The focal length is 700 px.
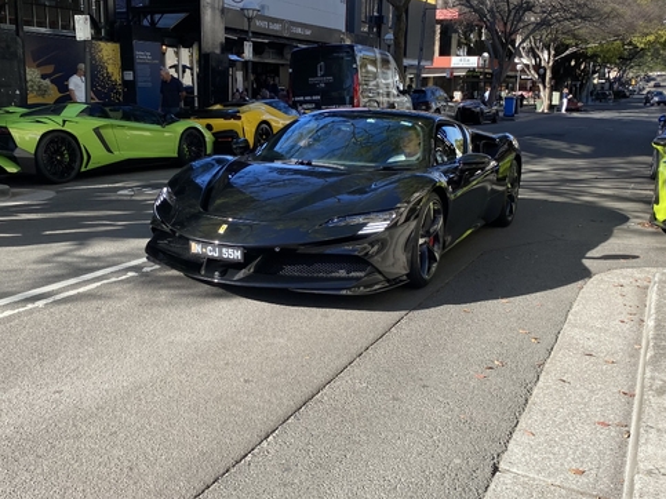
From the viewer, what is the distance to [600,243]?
7520 millimetres

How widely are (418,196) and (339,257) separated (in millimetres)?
872

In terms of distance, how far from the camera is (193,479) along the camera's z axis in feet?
9.10

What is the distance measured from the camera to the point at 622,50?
61.1 m

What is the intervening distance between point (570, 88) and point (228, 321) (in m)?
74.7

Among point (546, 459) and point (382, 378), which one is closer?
point (546, 459)

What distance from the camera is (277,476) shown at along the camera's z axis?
9.26 ft

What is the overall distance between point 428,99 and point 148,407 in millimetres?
26231

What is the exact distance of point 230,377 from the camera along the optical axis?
375cm

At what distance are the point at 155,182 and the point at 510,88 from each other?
74.2m

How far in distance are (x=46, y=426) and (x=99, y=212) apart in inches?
218

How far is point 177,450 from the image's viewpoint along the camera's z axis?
2.98m

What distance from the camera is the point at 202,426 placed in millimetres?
3192

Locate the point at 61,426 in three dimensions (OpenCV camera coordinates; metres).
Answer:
(-1.22, 0.80, 3.14)

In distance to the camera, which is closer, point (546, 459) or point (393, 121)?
point (546, 459)

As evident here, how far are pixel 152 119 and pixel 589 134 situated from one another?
17.1 metres

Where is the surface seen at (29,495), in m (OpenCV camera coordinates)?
(-1.13, 0.92, 2.60)

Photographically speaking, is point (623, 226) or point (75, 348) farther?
point (623, 226)

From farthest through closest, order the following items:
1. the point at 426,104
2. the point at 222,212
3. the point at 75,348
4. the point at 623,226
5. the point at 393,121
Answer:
1. the point at 426,104
2. the point at 623,226
3. the point at 393,121
4. the point at 222,212
5. the point at 75,348

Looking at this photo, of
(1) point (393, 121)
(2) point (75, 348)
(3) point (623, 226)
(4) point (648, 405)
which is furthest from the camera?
(3) point (623, 226)

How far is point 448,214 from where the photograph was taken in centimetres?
585

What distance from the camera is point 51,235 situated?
7.01 metres

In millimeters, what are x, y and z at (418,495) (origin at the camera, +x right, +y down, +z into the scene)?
(334, 964, 2757)
